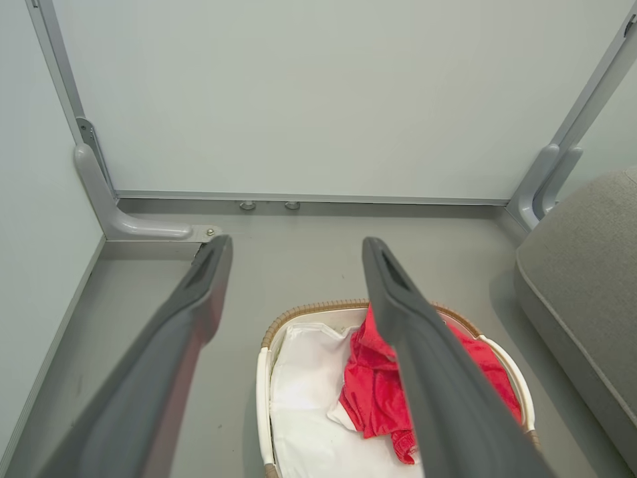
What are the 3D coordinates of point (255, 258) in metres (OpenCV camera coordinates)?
(-0.130, 0.040, 0.673)

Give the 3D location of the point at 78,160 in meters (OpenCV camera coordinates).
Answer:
(-0.346, -0.113, 0.436)

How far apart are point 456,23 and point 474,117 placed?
0.622 feet

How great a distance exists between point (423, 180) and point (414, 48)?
0.284m

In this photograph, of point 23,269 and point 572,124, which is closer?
point 23,269

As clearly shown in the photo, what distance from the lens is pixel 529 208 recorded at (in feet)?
2.687

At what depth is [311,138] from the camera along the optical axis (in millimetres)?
630

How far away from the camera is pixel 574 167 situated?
803 millimetres

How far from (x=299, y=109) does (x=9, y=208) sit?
450 millimetres

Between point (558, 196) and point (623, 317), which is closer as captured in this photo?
point (623, 317)

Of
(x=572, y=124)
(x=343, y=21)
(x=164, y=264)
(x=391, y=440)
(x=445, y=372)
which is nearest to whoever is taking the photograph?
(x=445, y=372)

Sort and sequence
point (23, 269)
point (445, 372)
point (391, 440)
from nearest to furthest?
point (445, 372), point (23, 269), point (391, 440)

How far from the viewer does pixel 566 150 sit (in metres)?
0.757

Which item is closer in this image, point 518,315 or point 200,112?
point 200,112

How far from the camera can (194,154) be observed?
2.001 ft

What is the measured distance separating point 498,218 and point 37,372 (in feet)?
3.285

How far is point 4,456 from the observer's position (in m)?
0.309

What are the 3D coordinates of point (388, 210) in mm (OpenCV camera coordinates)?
(176, -72, 856)

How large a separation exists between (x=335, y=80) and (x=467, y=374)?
0.578 metres

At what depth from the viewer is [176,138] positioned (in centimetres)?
58.0

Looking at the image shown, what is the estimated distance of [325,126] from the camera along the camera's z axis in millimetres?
617

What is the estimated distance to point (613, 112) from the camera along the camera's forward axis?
2.332ft

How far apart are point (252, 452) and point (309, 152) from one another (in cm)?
51.1
